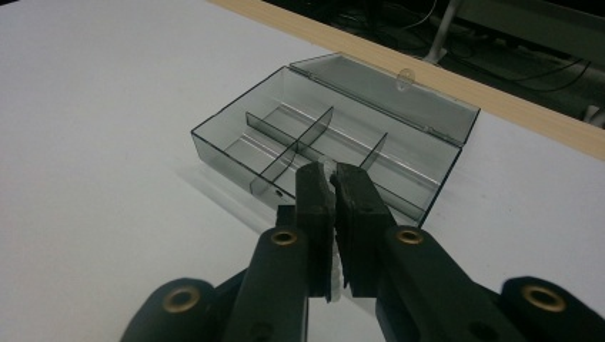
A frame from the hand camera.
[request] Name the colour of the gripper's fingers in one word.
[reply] black
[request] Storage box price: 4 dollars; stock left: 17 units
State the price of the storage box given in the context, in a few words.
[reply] 4 dollars
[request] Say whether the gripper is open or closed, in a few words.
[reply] closed or nearly closed
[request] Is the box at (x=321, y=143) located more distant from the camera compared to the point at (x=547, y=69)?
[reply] No.
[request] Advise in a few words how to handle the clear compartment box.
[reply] grip it gently by a wall
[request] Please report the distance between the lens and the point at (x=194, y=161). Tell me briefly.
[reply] The point at (x=194, y=161) sits about 285 millimetres away.
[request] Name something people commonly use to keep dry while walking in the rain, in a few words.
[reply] an umbrella
